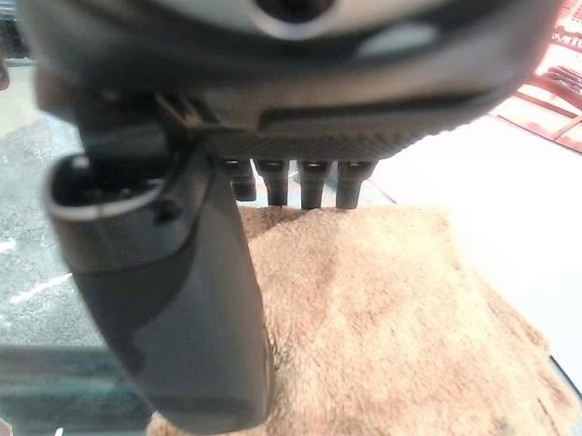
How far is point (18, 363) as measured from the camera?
12.5cm

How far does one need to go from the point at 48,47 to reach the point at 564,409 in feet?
0.758

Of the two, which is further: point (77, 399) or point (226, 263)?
point (77, 399)

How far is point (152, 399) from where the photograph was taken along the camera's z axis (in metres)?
0.070

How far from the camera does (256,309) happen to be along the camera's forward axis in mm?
80

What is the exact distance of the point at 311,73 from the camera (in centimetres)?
4.7

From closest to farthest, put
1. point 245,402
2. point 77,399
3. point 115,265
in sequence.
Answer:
1. point 115,265
2. point 245,402
3. point 77,399

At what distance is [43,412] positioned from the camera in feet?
0.379

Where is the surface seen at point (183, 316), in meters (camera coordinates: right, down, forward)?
(-0.023, 0.021, 0.059)

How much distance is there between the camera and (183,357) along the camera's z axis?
6.5cm

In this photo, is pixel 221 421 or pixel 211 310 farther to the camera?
pixel 221 421

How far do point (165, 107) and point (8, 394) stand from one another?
0.154 m

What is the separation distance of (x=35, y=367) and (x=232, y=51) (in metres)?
0.165

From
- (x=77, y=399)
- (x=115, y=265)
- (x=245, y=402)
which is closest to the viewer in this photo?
(x=115, y=265)

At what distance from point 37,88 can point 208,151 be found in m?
0.031

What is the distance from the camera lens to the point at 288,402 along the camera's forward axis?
0.095 metres

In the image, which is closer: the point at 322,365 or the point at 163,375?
the point at 163,375

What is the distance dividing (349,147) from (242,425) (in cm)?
9.4

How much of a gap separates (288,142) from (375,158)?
0.030 metres

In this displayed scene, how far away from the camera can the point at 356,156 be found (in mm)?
82

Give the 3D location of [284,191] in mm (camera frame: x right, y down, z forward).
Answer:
(-4, -14, 151)

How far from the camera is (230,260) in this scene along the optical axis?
0.064 metres

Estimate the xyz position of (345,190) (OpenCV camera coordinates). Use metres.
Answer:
(0.028, -0.014, 0.145)
